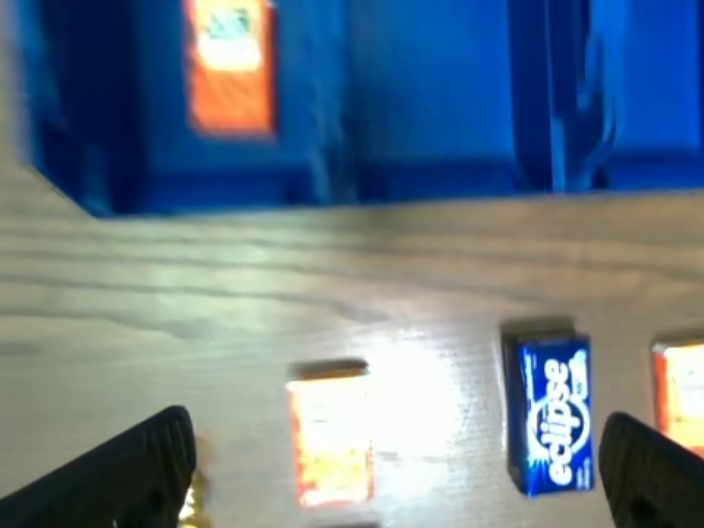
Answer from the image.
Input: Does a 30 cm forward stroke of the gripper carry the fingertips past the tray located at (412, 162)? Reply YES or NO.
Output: YES
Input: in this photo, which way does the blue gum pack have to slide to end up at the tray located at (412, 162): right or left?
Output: left
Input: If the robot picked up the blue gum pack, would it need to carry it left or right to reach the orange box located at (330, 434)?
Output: left
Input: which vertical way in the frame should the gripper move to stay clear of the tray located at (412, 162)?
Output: down
